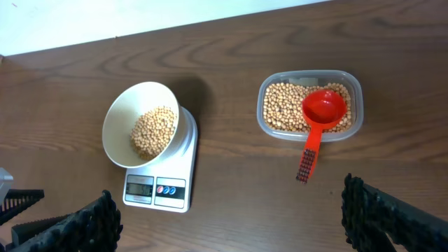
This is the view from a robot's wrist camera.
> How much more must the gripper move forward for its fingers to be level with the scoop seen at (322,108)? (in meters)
0.277 m
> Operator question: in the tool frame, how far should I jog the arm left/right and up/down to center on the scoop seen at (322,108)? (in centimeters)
16.2 cm right; 5.7 cm down
